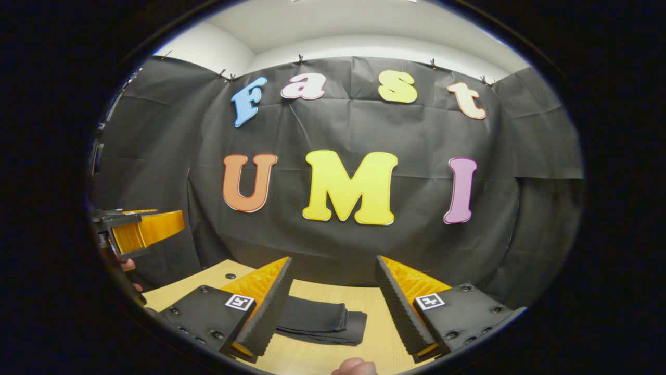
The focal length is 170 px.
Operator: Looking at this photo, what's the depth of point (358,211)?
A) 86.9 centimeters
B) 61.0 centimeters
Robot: B
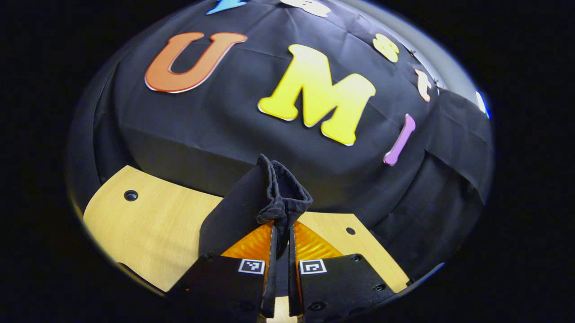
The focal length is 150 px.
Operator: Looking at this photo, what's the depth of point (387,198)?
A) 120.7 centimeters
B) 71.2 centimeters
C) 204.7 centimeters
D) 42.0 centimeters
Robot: B
